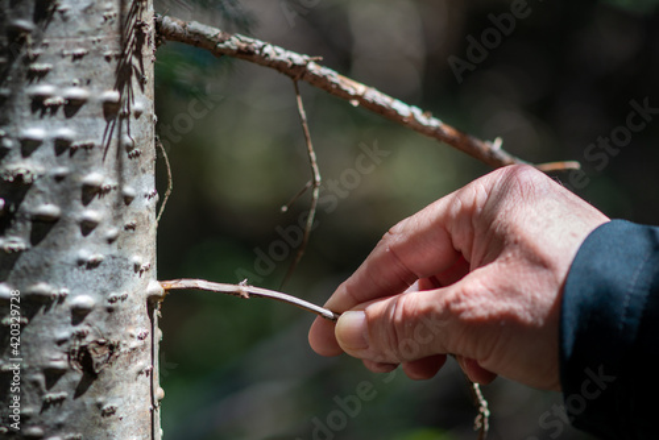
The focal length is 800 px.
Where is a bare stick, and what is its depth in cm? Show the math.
Position in the image: (330, 86)
Edge pixels: (156, 15), (571, 165)
Apparent size = √((571 − 156)² + (165 − 15)²) = 441 px
Physical size ≈ 22.0 cm
Distance = focal length × physical size / apparent size = 800 × 22.0 / 441 = 39.9 cm
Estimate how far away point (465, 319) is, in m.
0.328
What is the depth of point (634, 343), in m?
0.305
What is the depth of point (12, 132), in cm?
29.5
